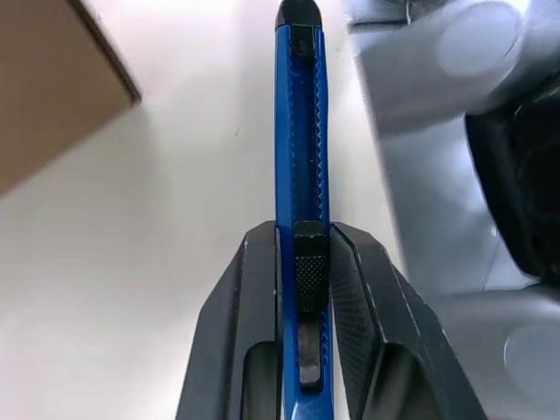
Input: Is the surface at (354, 81) out past 260 millimetres from the camera?
Output: no
Input: Which is closest to the camera between the surface at (90, 363) and the surface at (200, 23)?
Output: the surface at (90, 363)
Input: Of the surface at (192, 137) and the blue cutter at (303, 164), which sits deeper in the scene?
Output: the surface at (192, 137)
Input: distance camera the surface at (241, 335)
Output: approx. 60 millimetres
